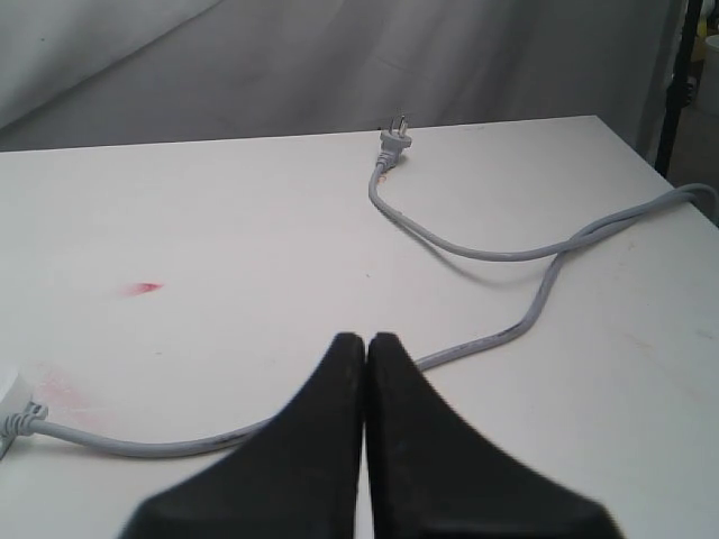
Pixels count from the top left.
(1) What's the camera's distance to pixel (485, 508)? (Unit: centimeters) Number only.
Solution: 5.5
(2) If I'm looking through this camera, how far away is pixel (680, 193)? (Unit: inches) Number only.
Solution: 19.7
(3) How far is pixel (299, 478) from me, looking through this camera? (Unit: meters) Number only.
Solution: 0.062
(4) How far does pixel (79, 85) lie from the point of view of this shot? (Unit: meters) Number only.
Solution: 0.896
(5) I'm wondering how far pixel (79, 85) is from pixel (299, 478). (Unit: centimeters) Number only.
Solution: 98.7
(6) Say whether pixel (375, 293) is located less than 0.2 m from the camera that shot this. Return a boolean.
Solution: False
